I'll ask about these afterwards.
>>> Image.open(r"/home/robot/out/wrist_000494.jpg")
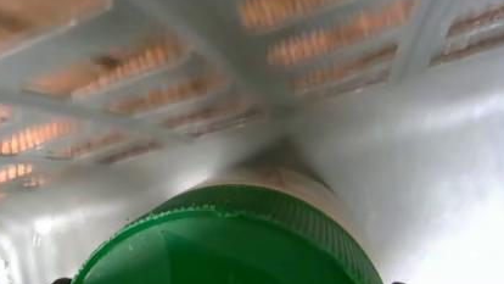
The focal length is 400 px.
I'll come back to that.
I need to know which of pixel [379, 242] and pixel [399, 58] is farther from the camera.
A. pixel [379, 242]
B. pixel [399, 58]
A.
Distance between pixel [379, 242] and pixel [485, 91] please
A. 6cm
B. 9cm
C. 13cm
A.
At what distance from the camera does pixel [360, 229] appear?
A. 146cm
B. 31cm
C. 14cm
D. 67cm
C.
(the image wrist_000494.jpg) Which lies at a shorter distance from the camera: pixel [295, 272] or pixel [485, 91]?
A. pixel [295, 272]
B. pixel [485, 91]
A.
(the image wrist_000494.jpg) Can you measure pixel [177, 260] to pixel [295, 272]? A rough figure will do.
2cm
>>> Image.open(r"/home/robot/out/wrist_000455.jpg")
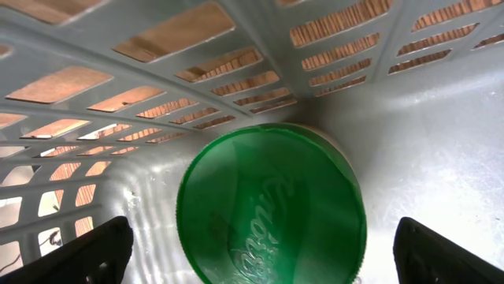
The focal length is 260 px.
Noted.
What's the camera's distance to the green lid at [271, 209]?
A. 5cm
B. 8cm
B.
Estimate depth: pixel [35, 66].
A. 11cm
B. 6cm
B.
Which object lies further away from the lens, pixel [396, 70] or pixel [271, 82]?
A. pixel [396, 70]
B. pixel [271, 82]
A.
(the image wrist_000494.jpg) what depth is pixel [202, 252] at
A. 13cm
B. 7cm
B.
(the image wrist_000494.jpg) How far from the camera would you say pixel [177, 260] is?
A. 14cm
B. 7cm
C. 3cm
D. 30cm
B.
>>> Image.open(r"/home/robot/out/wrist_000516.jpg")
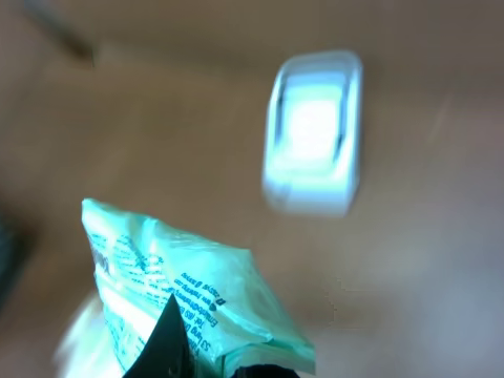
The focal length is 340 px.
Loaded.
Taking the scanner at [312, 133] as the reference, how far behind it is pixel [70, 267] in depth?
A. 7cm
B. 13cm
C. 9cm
B.
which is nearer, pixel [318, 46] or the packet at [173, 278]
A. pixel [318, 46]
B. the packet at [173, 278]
B.
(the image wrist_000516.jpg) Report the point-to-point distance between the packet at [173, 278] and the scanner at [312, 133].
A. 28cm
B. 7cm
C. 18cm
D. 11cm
A.
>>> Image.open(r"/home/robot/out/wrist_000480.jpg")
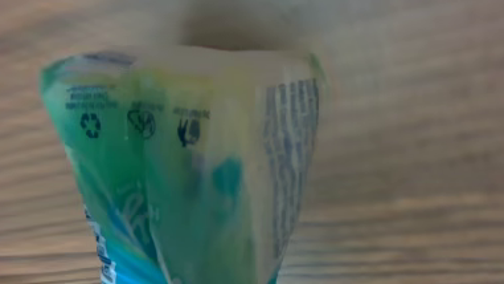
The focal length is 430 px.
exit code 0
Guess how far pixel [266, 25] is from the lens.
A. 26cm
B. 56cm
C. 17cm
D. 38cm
C.
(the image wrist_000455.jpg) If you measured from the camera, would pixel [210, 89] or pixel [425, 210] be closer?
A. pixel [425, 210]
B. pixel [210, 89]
B.
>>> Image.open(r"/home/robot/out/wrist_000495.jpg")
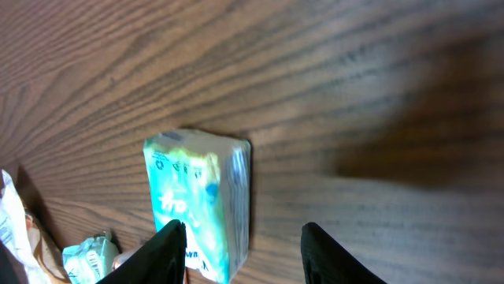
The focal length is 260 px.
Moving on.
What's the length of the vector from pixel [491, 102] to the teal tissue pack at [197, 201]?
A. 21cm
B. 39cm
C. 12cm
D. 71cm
C.
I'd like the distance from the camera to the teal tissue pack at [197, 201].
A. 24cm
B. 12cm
B.
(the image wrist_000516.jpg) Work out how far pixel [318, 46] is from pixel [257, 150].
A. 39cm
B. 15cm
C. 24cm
B.
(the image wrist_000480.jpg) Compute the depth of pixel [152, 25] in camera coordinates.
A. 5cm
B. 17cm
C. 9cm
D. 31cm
B.
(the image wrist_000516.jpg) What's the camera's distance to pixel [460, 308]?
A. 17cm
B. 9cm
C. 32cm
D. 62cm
C.
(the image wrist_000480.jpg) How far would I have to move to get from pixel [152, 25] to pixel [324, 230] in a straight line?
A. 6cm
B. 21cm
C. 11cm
C.
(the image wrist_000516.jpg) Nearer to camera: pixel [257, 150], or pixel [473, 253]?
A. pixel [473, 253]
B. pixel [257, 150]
A.
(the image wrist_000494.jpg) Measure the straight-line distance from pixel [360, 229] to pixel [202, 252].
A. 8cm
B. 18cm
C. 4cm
A.
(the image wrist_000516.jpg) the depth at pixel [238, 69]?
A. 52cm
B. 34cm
A.
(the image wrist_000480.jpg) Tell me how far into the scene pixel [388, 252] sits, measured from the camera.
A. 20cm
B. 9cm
A.
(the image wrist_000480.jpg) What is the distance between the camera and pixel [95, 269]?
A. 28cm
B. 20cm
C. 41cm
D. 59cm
B.
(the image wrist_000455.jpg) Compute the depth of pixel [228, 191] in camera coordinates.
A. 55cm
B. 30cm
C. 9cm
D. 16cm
C.
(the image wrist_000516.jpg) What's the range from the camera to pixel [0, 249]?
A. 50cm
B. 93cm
A.
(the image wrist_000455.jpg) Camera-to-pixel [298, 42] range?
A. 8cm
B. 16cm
A.
